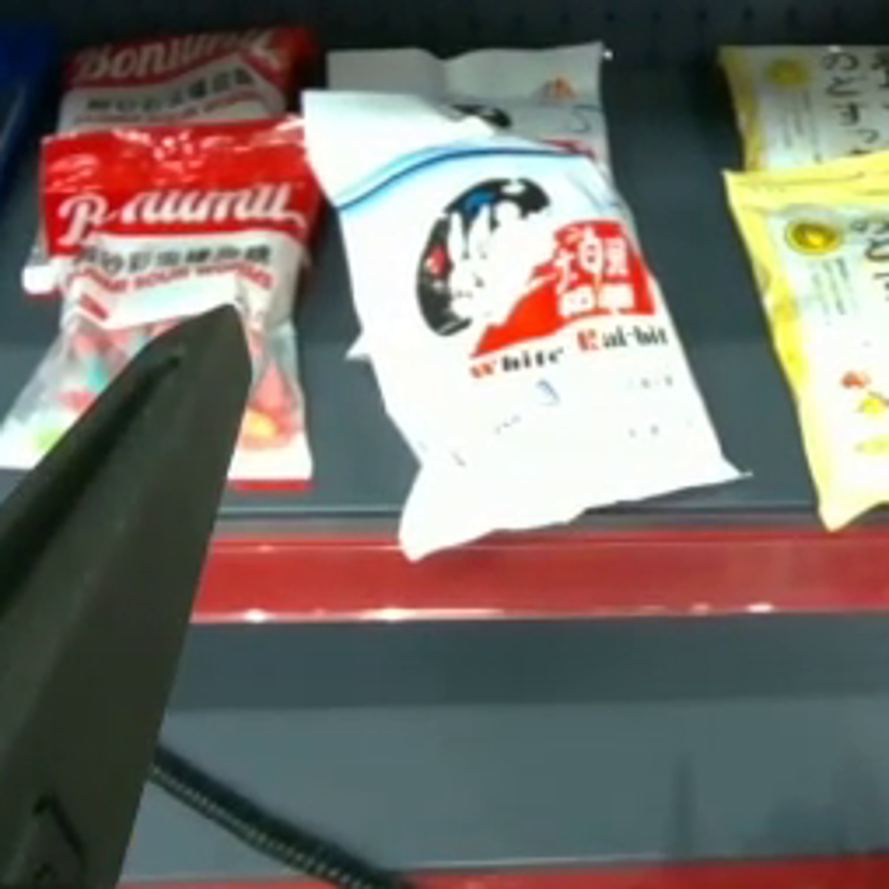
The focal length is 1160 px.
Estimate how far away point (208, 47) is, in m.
0.567
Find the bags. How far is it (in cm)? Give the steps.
Location: (526, 281)
Endpoints: (359, 326), (641, 257)
Size in the image = √((641 − 359)² + (326 − 257)²) = 290 px
Actual size ≈ 11.6 cm
Distance from the camera = focal length × actual size / size in the image = 1160 × 11.6 / 290 = 46.4 cm
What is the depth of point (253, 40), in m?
0.571
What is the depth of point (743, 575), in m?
0.456
